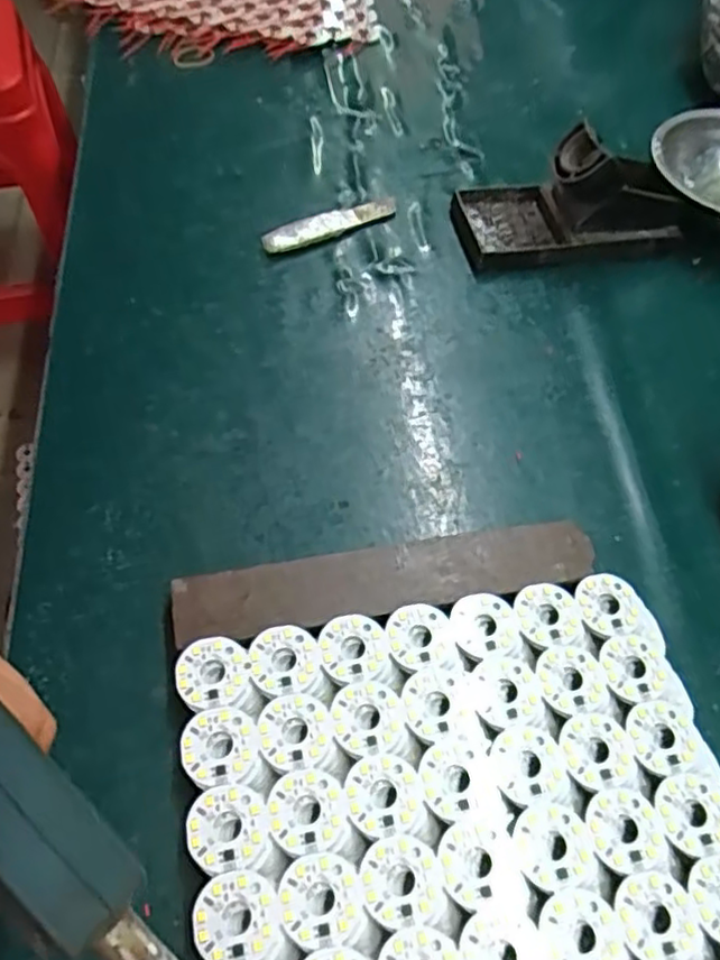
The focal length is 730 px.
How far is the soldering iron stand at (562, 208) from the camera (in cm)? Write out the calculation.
Endpoints: (458, 235), (685, 204)
Physical size ≈ 15.6 cm
Size in the image = √((685 - 458)² + (235 - 204)²) = 229 px
Distance from the camera = focal length × physical size / size in the image = 730 × 15.6 / 229 = 49.7 cm
